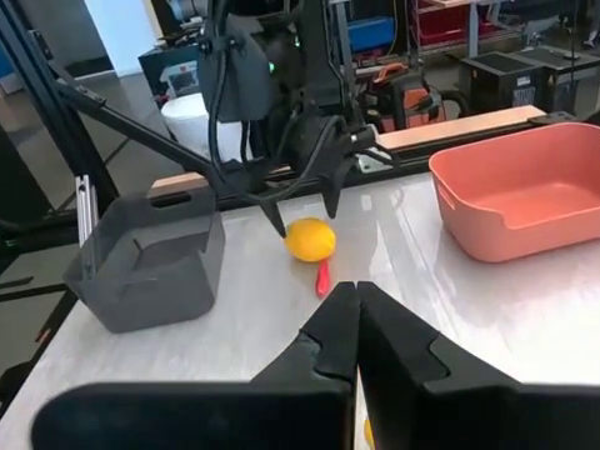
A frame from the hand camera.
The range from the camera to the spot at (x=49, y=101) is 549 mm.
distance from the spot at (x=75, y=426) to the spot at (x=49, y=101) is roughly 626 mm
The camera sees the spot at (x=200, y=340) at a depth of 422 mm.
As for the spot at (x=75, y=426) and the spot at (x=158, y=364), the farther away is the spot at (x=158, y=364).
In this image, the depth of the spot at (x=278, y=126) is roughly 386 mm.
